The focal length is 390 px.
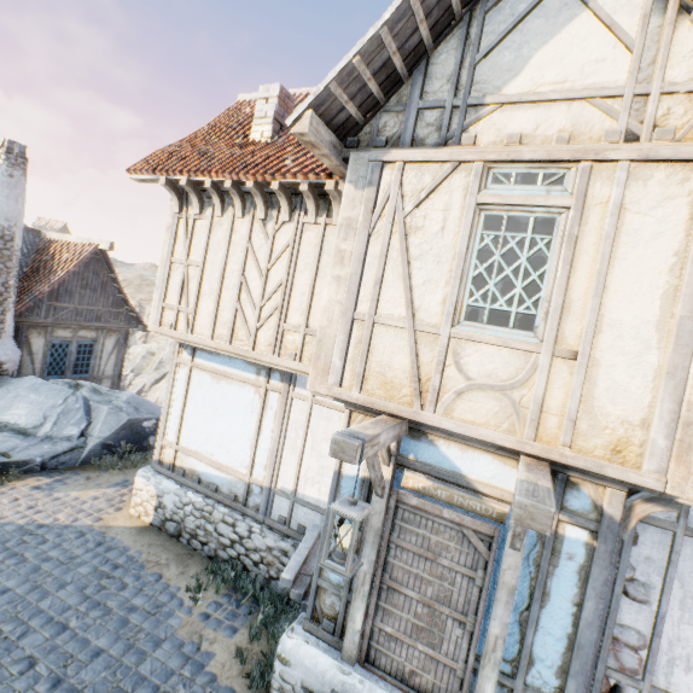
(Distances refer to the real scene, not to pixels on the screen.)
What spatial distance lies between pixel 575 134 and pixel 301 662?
668 centimetres

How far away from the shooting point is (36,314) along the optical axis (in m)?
12.5

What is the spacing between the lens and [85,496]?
8.90 meters

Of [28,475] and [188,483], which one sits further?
[28,475]

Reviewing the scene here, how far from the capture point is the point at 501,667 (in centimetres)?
403

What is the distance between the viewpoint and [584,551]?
3.72 metres

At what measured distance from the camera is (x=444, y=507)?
426 cm

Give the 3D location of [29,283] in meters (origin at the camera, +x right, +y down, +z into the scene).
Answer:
(-10.27, -2.08, 12.80)

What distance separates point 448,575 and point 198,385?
5.94m

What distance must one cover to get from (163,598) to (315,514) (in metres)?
2.70

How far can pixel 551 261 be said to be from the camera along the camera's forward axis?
12.2ft

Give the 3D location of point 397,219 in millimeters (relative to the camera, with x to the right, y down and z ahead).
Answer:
(599, -1476, 4408)

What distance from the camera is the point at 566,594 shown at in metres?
3.79

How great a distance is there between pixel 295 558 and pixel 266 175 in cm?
579

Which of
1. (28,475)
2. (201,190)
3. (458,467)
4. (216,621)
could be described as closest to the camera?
(458,467)

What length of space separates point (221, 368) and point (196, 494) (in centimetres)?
254

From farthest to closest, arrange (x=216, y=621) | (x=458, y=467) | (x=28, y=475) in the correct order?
(x=28, y=475) > (x=216, y=621) > (x=458, y=467)

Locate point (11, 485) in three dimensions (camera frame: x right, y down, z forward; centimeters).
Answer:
(-735, 305, 881)

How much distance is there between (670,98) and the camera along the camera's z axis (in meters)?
3.49

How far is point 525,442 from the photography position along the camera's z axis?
12.3ft

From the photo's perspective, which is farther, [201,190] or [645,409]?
[201,190]

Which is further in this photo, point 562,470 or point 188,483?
point 188,483

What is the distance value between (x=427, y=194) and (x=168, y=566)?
7.58m
